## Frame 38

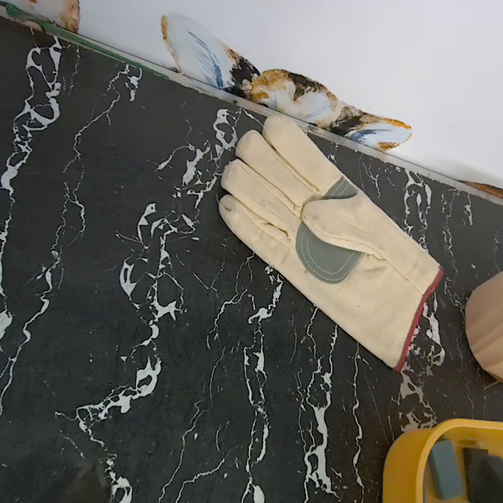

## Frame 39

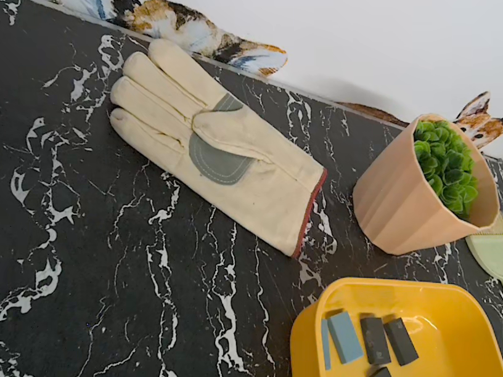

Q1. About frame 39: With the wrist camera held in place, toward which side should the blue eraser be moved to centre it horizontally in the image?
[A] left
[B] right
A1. [A]

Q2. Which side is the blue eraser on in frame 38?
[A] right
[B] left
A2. [A]

